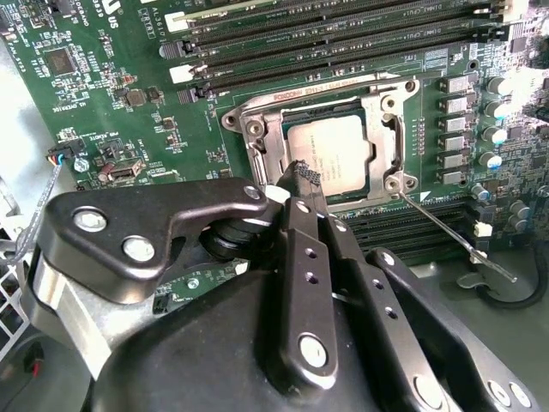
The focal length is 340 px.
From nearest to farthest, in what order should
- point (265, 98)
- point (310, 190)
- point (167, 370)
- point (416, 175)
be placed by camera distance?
point (167, 370)
point (310, 190)
point (265, 98)
point (416, 175)

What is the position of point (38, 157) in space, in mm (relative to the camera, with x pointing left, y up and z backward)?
(141, 27, -201)

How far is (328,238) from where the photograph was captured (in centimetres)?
12.1

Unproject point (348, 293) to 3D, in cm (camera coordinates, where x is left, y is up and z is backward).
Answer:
(-2.2, -2.6, -9.9)

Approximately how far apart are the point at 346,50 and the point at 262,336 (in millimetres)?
141

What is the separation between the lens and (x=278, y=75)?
16.7 centimetres

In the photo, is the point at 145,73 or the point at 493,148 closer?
the point at 145,73

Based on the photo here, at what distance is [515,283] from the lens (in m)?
0.205

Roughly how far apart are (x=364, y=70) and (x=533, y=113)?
0.098 metres

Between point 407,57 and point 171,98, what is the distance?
0.393ft

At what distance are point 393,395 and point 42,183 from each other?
0.738 feet

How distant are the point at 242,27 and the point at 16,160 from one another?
6.21 inches

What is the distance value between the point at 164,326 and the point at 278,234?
0.055 m

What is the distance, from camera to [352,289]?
9.7cm

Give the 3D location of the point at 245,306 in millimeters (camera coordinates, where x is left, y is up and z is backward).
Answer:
(6, -23, -77)

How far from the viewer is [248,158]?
190 mm

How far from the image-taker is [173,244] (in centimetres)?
9.9

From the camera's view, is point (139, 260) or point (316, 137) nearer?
point (139, 260)

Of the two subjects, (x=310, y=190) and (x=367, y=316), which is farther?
(x=310, y=190)

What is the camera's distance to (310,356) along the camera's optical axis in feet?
0.208

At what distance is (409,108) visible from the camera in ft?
0.586

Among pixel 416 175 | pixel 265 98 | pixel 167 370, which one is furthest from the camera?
pixel 416 175

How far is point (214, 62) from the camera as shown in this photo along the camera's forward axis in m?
0.161
